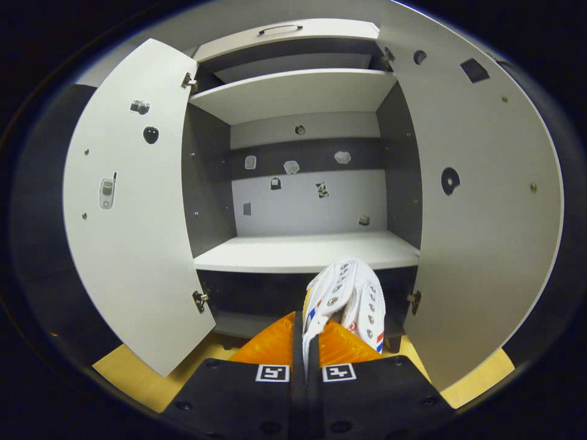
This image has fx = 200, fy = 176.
Compute the depth of the spot at pixel (258,288) in camera coordinates.
Around 61.0 centimeters

Is the spot at pixel (418,94) at a shallower depth than the spot at pixel (387,228)? True or false?
True

More than 35 centimeters between the camera and the spot at pixel (201,160)? True or false?
True

Is the spot at pixel (160,209) farther from the camera than the spot at pixel (262,234), or is it the other way around?
The spot at pixel (262,234)

